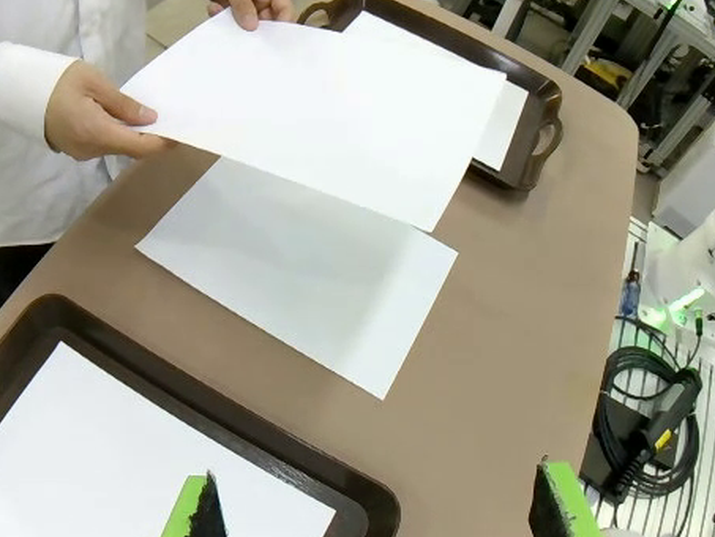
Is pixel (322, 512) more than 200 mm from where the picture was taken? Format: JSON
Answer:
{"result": true}
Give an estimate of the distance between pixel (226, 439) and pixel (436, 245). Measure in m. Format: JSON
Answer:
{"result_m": 0.327}
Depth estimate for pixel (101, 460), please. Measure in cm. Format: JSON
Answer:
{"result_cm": 43.9}
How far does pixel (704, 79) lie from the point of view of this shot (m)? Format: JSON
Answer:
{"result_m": 1.943}
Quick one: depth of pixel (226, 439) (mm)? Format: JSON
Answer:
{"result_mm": 478}
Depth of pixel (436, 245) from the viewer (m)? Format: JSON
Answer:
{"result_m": 0.660}
